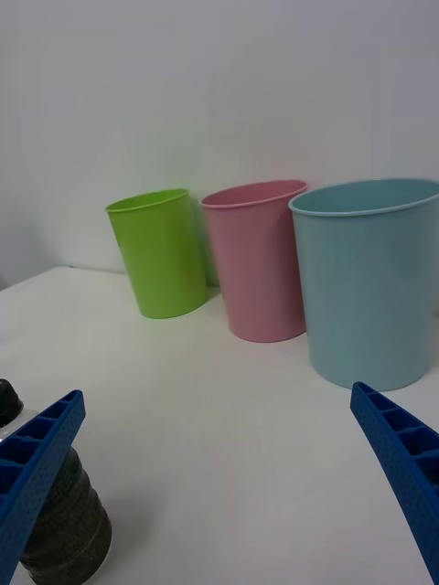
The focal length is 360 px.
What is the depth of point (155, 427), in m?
0.445
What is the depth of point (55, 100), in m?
0.850
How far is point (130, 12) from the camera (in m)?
0.626
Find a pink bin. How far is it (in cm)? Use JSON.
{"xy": [253, 244], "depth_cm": 50.1}
